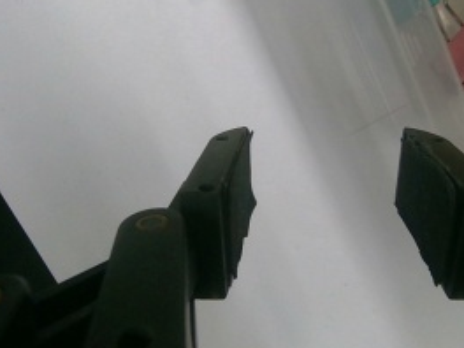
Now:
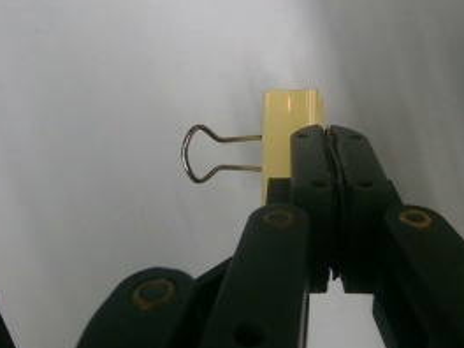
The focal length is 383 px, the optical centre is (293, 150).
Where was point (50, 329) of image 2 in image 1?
[59, 229]
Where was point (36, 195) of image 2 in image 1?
[33, 129]
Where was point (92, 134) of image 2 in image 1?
[69, 76]
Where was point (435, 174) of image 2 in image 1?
[323, 72]
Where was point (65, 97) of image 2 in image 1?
[45, 51]
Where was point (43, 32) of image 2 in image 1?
[20, 4]
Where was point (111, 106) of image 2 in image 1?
[81, 53]
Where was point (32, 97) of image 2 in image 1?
[20, 54]
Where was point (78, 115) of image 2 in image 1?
[56, 63]
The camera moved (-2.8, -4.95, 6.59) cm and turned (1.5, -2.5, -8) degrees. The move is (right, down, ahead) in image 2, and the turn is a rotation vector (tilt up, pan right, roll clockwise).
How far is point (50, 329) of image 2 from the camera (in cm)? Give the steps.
Same point in image 1: (59, 229)
Lens distortion: small
Without the rotation = (59, 229) rotated by (-1.5, 2.5, 8) degrees = (71, 206)
Shift in y = 206 − 329 = -123 px
Pixels from centre = 206 − 150 = 56 px
Depth = (focal length × move down − pixels from centre × move ahead) / shift = (383 × (-4.95) − 56 × 6.59) / (-123) = (-1895.85 − 369.04) / (-123) = -2264.89 / (-123) = 18.4 cm
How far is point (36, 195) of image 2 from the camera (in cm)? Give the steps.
Same point in image 1: (33, 129)
Lens distortion: small
Without the rotation = (33, 129) rotated by (-1.5, 2.5, 8) degrees = (62, 106)
Shift in y = 106 − 195 = -89 px
Pixels from centre = 106 − 150 = -44 px
Depth = (focal length × move down − pixels from centre × move ahead) / shift = (383 × (-4.95) − (-44) × 6.59) / (-89) = (-1895.85 − (-289.96)) / (-89) = -1605.89 / (-89) = 18.0 cm
